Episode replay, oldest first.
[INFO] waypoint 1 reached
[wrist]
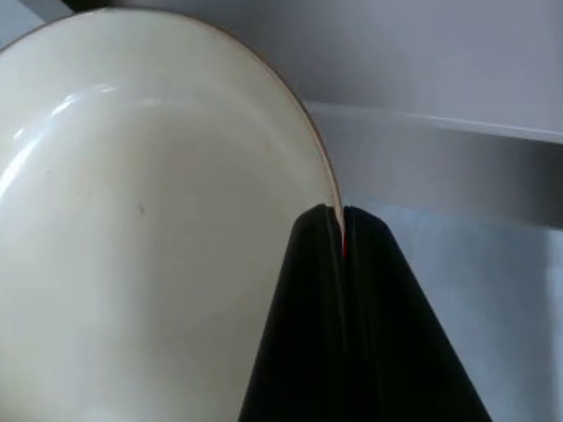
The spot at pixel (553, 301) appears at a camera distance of sixty-nine centimetres.
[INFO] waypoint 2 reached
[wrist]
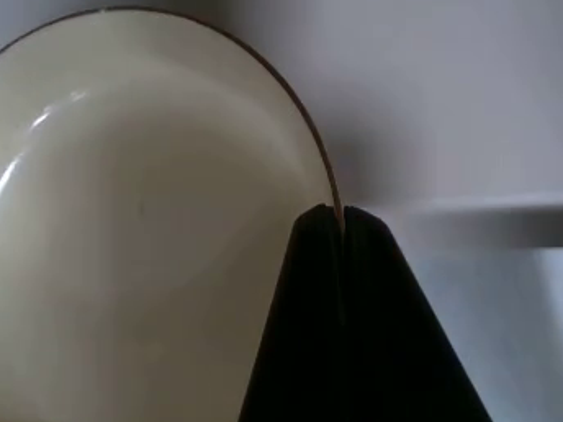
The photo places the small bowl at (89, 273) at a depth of nineteen centimetres.
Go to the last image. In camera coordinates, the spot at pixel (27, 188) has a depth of nineteen centimetres.
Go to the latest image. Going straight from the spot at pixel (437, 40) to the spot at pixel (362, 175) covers seven centimetres.
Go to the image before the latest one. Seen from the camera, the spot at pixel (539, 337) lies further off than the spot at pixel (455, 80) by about thirty-two centimetres.
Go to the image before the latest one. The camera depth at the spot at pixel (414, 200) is sixty-five centimetres.
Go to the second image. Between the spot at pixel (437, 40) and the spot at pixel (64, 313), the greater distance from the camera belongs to the spot at pixel (437, 40).
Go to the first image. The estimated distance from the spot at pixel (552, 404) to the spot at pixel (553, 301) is fourteen centimetres.
